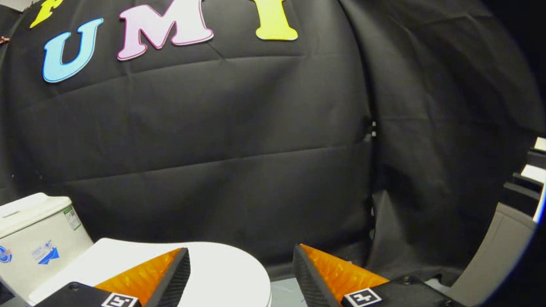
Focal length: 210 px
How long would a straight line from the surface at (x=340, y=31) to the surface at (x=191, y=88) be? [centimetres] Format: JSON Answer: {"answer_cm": 66.2}
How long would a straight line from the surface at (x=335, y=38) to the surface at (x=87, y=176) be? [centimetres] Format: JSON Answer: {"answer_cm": 112.5}
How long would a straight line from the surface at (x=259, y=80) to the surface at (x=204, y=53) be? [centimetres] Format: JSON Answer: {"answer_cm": 22.4}
